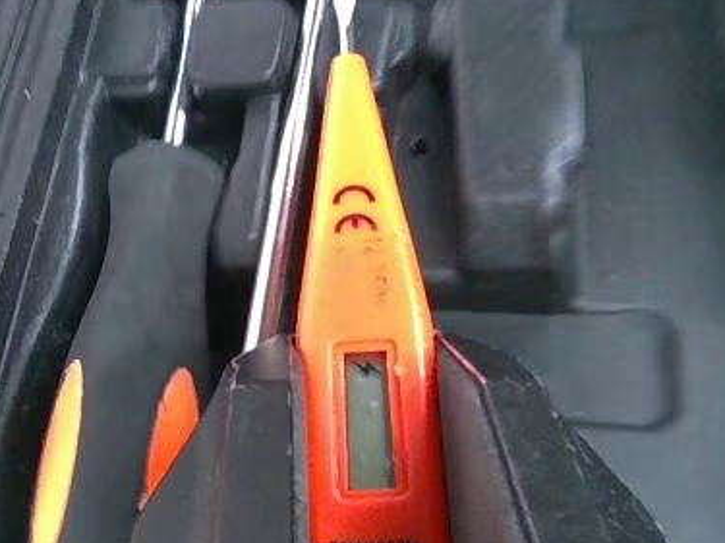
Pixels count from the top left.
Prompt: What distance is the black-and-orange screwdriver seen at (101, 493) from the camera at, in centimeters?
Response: 10.1 centimeters

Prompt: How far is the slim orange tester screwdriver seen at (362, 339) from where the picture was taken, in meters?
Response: 0.090 meters

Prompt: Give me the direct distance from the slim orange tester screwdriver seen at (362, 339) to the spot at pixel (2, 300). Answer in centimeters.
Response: 5.7 centimeters

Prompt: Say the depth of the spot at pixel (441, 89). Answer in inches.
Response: 5.1 inches

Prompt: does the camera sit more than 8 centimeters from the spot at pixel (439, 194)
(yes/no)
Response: yes

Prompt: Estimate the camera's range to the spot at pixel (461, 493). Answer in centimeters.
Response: 7.7 centimeters

